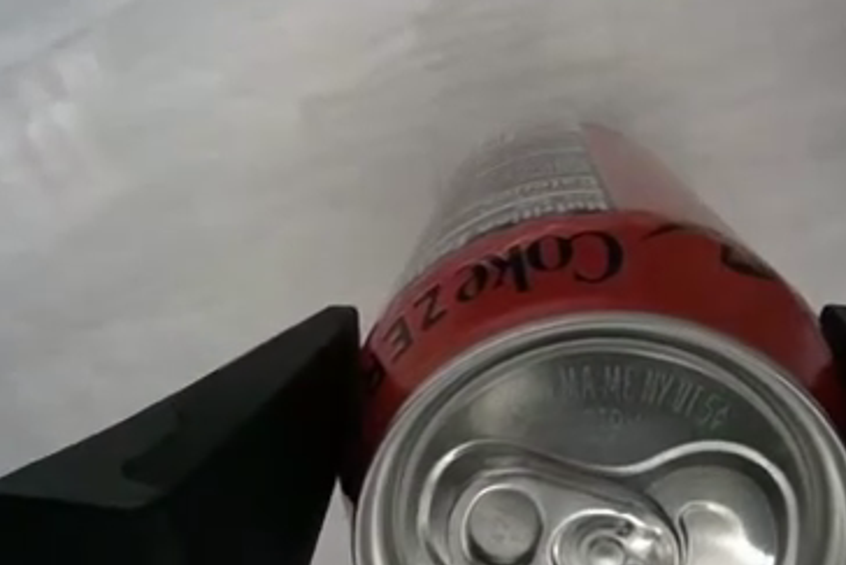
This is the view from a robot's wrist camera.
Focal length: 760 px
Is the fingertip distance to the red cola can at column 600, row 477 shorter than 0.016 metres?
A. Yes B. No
B

